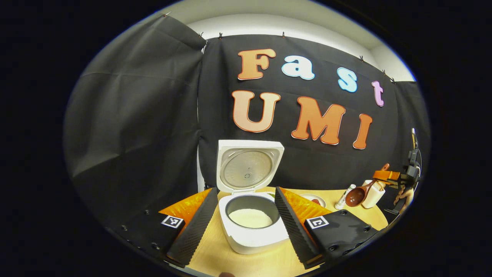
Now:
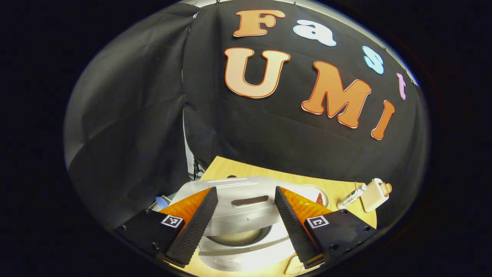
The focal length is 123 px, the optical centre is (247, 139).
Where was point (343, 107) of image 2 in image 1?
[323, 130]
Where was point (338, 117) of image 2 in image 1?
[321, 139]
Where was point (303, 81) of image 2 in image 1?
[291, 114]
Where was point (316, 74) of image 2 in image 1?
[300, 108]
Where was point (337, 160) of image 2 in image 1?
[328, 172]
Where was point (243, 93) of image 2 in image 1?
[248, 129]
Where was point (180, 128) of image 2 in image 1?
[195, 158]
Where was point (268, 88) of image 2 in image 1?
[266, 124]
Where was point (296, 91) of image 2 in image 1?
[286, 123]
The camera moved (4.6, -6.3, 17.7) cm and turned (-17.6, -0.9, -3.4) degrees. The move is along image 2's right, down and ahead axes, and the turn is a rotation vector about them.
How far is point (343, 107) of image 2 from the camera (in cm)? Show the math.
In image 1: (323, 130)
Lens distortion: too large to triangulate
Depth by eye ≈ 40.2 cm
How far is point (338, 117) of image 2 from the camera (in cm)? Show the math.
In image 1: (321, 139)
Lens distortion: too large to triangulate
Depth by eye ≈ 43.3 cm
